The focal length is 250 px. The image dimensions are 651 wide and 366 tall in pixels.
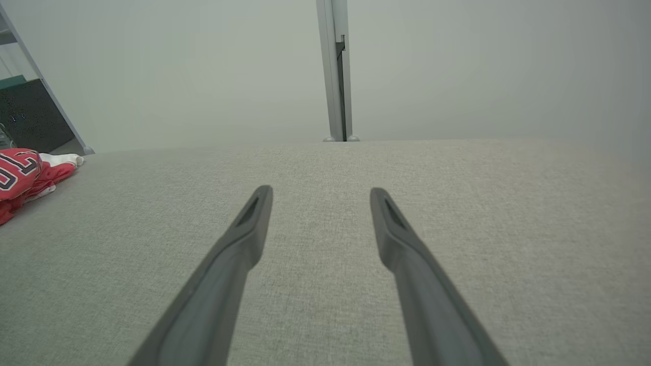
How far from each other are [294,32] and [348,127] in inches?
10.46

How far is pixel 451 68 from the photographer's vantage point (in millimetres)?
556

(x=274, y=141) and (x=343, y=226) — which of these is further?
(x=274, y=141)

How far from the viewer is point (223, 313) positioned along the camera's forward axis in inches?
2.37

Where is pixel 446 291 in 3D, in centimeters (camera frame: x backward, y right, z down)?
(-6.2, 3.1, 2.8)

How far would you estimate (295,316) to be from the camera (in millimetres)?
172

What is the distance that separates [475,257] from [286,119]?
602mm

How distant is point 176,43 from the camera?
63.7 centimetres

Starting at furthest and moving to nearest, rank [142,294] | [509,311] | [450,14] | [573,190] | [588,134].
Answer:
[588,134], [450,14], [573,190], [142,294], [509,311]

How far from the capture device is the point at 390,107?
2.069 ft

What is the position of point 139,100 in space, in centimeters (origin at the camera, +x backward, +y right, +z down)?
(-75.1, -57.3, -25.0)

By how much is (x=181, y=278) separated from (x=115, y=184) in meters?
0.262

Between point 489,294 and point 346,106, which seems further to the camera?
point 346,106

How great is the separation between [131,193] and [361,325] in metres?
0.343

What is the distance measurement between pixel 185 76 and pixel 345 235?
70.0 centimetres

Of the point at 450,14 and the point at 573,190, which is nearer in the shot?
the point at 573,190

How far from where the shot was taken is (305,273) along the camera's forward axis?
0.198m

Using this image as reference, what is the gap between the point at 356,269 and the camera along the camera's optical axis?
197 millimetres

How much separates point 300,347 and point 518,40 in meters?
0.679

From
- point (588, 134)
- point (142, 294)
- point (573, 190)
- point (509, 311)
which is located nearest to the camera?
point (509, 311)

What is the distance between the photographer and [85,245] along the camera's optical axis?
254mm

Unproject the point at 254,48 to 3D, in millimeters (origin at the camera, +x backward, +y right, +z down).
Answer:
(-610, -174, -330)

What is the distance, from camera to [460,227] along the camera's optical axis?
221 millimetres
